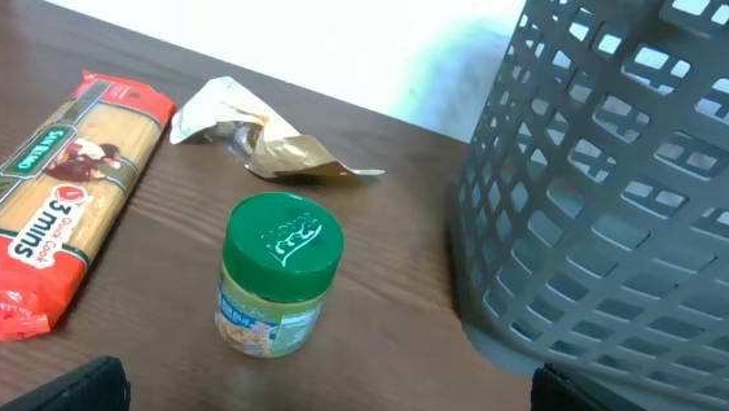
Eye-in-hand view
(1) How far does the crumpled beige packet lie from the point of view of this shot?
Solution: 405 mm
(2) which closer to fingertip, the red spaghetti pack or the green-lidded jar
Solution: The green-lidded jar
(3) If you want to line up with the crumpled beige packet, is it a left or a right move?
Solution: Left
